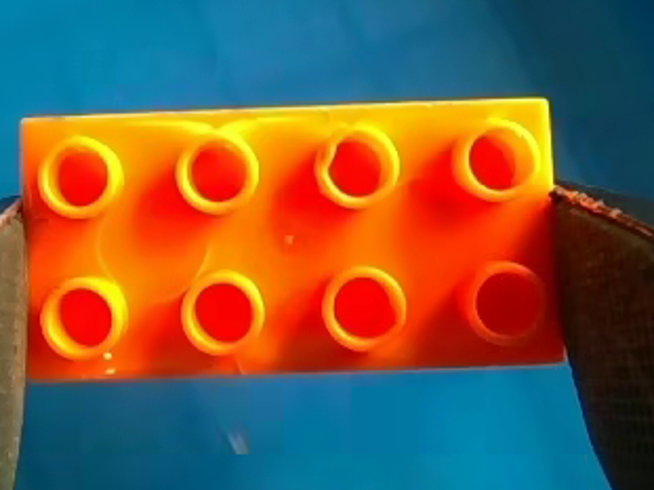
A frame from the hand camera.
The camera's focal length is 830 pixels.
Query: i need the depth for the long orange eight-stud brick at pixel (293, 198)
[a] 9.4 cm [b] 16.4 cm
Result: a
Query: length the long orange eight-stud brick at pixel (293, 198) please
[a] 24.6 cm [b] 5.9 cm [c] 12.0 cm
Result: b
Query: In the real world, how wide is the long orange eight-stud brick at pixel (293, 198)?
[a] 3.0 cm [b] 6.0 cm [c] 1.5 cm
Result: a
